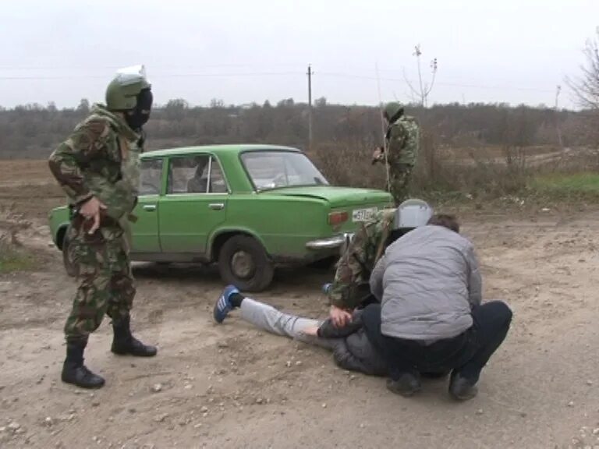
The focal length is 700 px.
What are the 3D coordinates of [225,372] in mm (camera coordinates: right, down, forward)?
(-485, 973, 4590)

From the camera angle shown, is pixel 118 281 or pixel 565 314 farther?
pixel 565 314

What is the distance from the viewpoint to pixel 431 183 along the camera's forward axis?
1559 centimetres

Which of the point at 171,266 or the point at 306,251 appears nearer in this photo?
the point at 306,251

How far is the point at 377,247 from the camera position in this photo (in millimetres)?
4566

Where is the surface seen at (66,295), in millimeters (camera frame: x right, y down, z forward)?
(-2380, 729, 7129)

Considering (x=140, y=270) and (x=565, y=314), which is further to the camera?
(x=140, y=270)

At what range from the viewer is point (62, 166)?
4.06 meters

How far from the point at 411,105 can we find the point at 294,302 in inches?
381

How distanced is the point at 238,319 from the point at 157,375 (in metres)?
1.35

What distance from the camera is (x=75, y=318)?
418cm

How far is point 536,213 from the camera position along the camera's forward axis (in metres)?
12.8

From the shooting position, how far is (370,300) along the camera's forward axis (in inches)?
186

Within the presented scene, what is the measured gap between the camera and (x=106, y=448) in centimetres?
360

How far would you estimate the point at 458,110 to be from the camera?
16125 mm

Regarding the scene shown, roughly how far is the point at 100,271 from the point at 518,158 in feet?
42.0

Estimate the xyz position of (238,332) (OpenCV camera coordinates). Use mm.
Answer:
(-478, 843, 5445)

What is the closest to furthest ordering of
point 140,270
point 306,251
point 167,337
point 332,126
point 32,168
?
point 167,337, point 306,251, point 140,270, point 332,126, point 32,168

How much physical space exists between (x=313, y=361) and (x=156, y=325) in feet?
5.65

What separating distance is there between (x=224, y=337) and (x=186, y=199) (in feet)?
7.69

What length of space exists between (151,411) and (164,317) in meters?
2.19

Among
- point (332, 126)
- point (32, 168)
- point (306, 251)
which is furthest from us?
point (32, 168)

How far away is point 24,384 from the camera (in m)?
4.38
